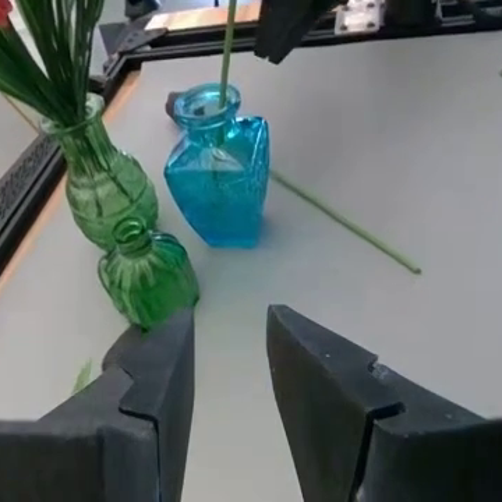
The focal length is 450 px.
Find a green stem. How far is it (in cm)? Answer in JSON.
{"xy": [332, 214], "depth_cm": 38.5}
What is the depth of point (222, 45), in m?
0.63
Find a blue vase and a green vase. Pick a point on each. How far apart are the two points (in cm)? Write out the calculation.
Blue vase: at (218, 165), depth ~ 31.9 cm
Green vase: at (147, 274), depth ~ 32.0 cm
Difference in the image plane ~ 9.2 cm
Depth difference = 32.0 - 31.9 = 0.1 cm
Total distance = sqrt(difference in the image plane**2 + depth difference**2) = sqrt(9.2**2 + 0.1**2) = 9.2 cm
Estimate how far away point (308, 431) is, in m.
0.08
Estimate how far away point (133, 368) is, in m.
0.07
